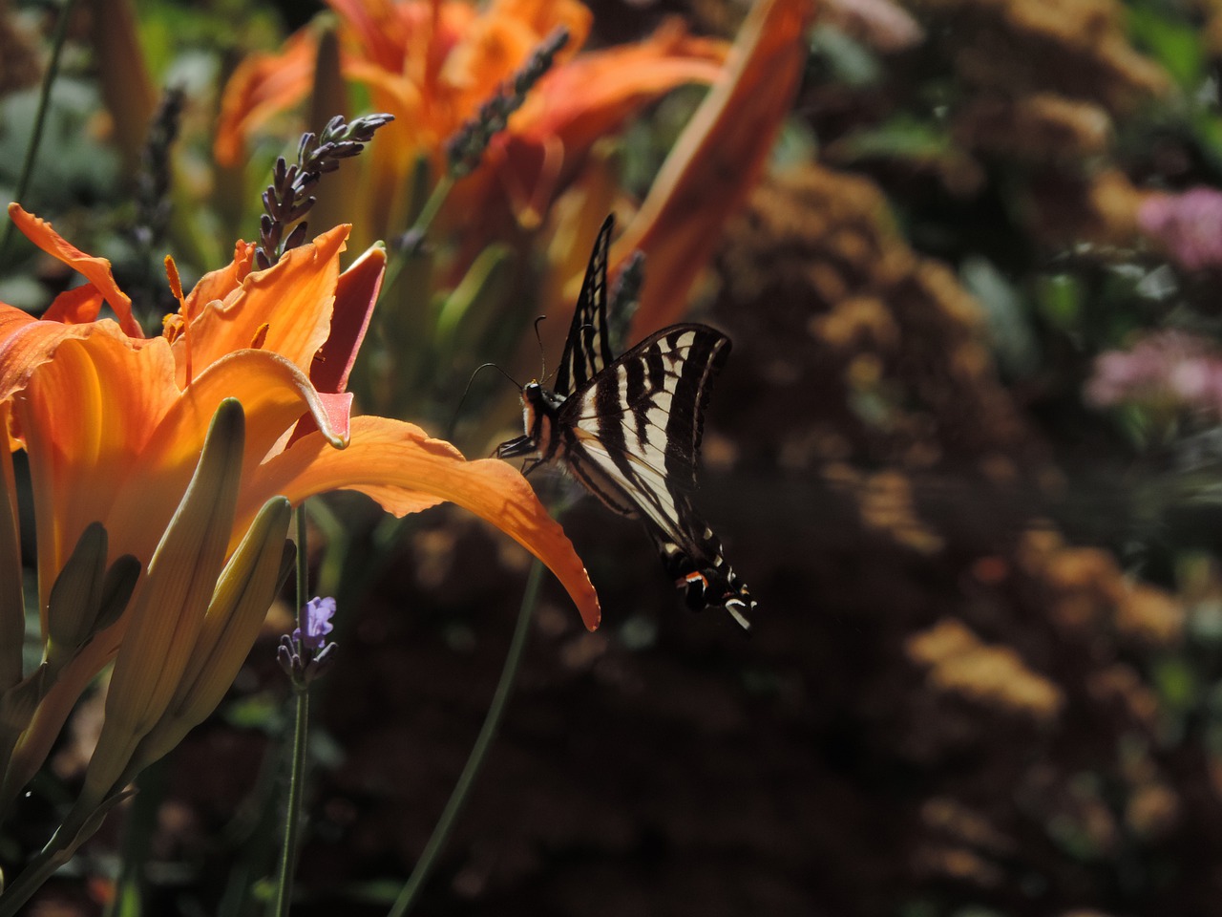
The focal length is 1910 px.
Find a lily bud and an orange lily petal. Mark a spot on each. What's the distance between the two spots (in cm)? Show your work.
Lily bud: pixel (170, 604), depth ≈ 25.5 cm
Orange lily petal: pixel (427, 485), depth ≈ 25.8 cm
Gap across the image ≈ 3.8 cm
Depth gap = 25.8 - 25.5 = 0.3 cm
Straight-line distance = √(gap across the image² + depth gap²) = √(3.8² + 0.3²) = 3.8 cm
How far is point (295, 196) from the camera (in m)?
0.255
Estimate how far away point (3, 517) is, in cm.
25.5
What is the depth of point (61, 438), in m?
0.258
